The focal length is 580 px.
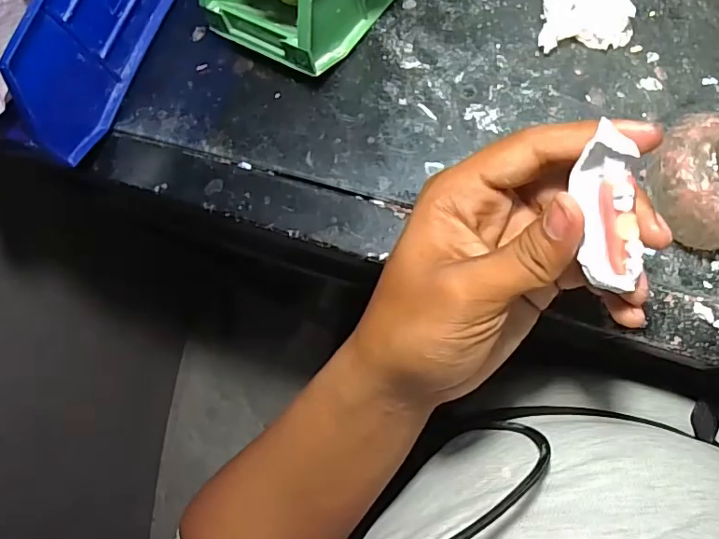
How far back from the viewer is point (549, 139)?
0.687ft

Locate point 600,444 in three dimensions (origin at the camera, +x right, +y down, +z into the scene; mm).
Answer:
(134, 101, 295)

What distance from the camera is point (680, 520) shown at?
24.9cm

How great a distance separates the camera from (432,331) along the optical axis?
0.22m

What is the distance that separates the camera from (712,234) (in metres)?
0.26

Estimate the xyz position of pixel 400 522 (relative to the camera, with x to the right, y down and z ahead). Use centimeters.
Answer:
(1.9, 15.7, 33.6)

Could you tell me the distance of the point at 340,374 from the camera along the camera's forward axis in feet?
0.85

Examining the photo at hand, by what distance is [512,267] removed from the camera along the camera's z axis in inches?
8.41

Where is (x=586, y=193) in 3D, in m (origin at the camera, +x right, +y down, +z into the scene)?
(0.083, -0.029, 0.200)

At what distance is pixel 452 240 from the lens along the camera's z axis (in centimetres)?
23.1

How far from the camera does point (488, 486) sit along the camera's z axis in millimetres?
308

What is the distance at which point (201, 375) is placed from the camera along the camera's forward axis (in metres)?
1.11
